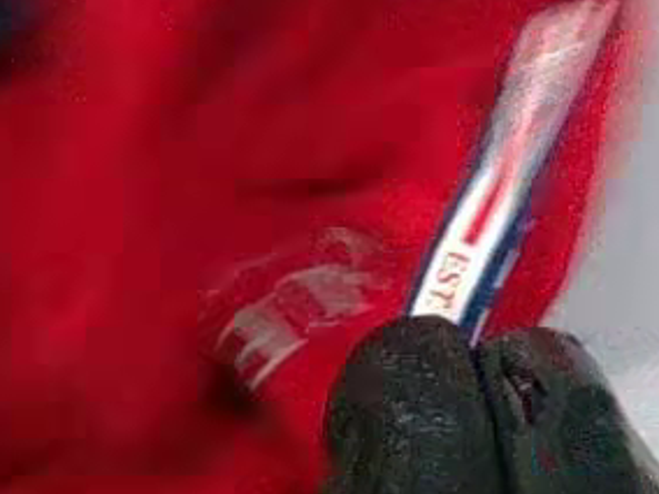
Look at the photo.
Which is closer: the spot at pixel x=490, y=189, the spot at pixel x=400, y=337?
spot at pixel x=400, y=337
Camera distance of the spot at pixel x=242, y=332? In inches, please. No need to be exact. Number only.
5
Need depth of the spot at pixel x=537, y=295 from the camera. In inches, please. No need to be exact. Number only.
5
